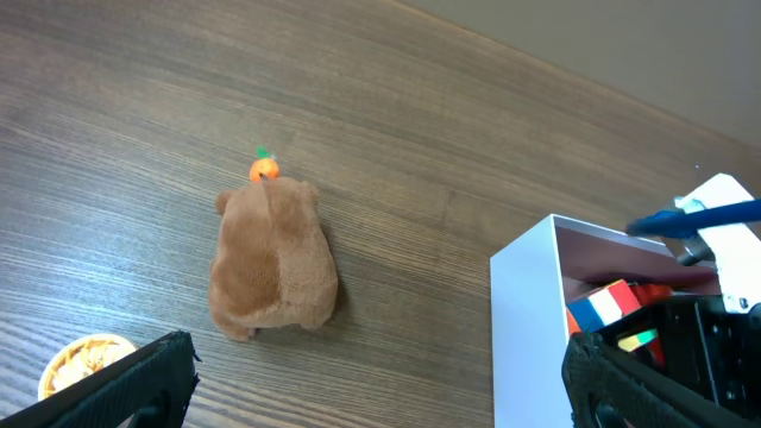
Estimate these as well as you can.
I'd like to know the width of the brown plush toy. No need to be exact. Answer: ~67mm
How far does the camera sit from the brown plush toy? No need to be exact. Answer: ~220mm
